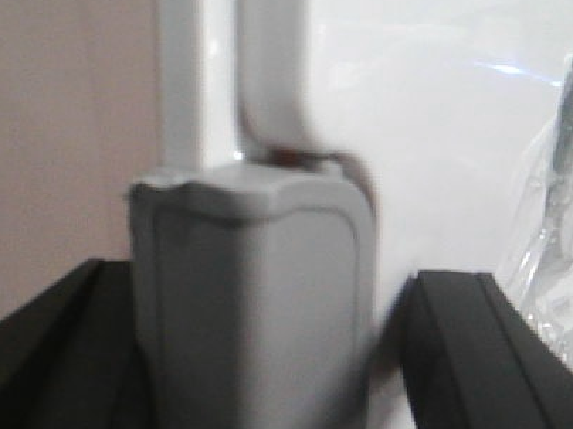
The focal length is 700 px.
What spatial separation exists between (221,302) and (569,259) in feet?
0.425

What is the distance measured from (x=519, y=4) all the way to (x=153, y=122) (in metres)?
0.070

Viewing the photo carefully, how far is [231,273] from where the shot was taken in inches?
3.33

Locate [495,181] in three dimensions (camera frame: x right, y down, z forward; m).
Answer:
(0.041, -0.006, 0.136)

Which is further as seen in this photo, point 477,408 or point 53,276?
point 53,276

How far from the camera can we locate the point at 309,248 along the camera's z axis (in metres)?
0.091

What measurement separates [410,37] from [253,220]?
0.130 feet

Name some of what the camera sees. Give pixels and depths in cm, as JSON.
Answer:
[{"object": "grey clasp", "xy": [250, 392], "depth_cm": 9.3}]

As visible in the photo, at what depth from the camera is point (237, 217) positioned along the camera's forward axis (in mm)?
81

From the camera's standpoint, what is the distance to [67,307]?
9.7cm

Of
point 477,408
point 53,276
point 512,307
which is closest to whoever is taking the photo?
point 477,408

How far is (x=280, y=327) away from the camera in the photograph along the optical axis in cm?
9.1

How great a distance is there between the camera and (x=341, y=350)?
0.102 m

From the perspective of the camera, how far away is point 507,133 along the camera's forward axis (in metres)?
0.133

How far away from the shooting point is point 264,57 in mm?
87

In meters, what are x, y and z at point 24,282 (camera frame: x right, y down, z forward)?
(-0.053, 0.014, 0.143)

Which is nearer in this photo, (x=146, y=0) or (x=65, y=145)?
(x=146, y=0)

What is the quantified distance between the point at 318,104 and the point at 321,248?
0.019 m
